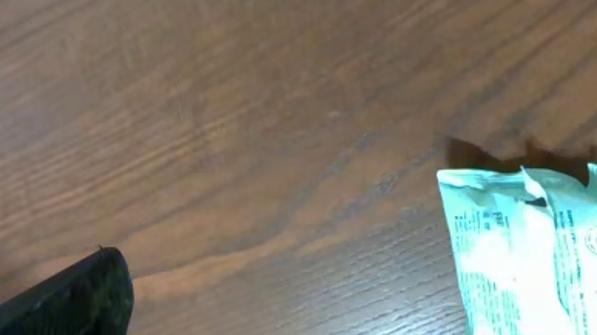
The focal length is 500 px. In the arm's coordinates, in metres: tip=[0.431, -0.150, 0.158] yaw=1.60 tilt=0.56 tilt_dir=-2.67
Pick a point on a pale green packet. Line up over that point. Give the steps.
Pale green packet: pixel (531, 221)
Going straight down, the gripper lands at: (452, 199)
Error right in the picture ≈ 0.035 m
Error up in the picture ≈ -0.007 m
Picture right, in the arm's axes = (cos(yaw), sin(yaw)) = (cos(1.60), sin(1.60)) = (-0.029, 1.000)
Picture up, in the arm's axes = (-sin(yaw), cos(yaw)) = (-1.000, -0.029)
Move = error right * picture right + error up * picture up = 0.035 * (-0.029, 1.000) + (-0.007) * (-1.000, -0.029) = (0.006, 0.035) m
Target = tip + move = (0.431, -0.150) + (0.006, 0.035) = (0.437, -0.115) m
Distance to move = sqrt(0.006^2 + 0.035^2) = 0.036 m
Lined up before the move (within 0.02 m)? 0.036 >= 0.02, so no
